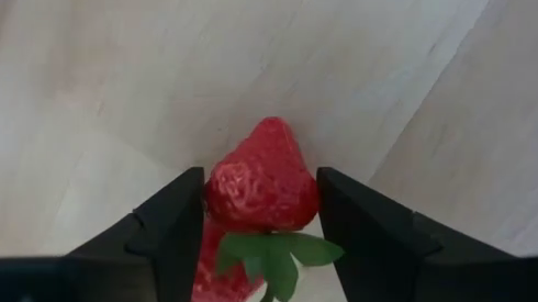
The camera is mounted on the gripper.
<question>What does the red fruit at (261, 191) measure across in inches?</question>
<answer>1.1 inches</answer>
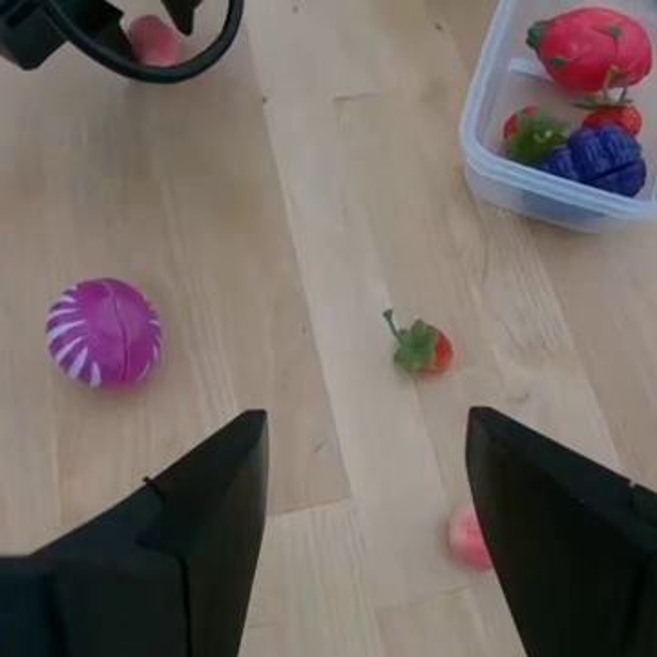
<question>What does the magenta-striped ball measure across in inches?</question>
<answer>2.1 inches</answer>
